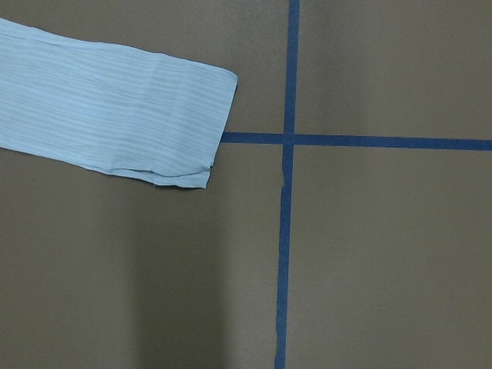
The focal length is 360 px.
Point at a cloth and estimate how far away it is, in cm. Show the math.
Pixel: (121, 111)
Edge pixels: (92, 169), (119, 45)
Span in the image = sqrt((119 - 92)^2 + (169 - 45)^2) = 127 px
Real span ≈ 12.1 cm
Distance from the camera = focal length * real span / span in the image = 360 * 12.1 / 127 = 34.3 cm
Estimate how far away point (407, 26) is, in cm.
33.1
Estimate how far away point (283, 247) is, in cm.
33.5
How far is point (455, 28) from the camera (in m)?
0.330
